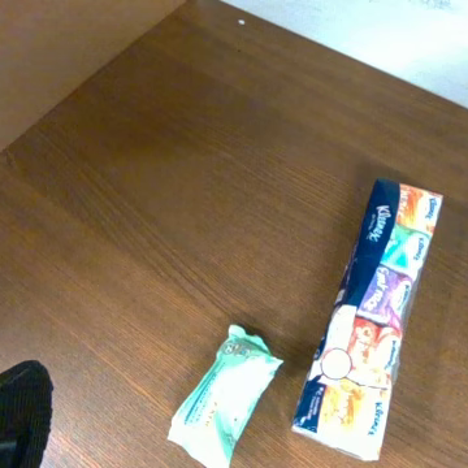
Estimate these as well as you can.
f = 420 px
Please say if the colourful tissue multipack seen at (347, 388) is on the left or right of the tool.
Right.
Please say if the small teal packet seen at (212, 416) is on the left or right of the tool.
Left.
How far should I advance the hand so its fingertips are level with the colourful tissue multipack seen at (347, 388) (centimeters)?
19.3 centimeters.
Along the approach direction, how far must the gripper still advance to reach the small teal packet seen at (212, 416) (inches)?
7.3 inches.
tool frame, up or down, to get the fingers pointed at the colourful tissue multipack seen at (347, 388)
Down.
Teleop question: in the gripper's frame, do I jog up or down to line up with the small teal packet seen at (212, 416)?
Down.
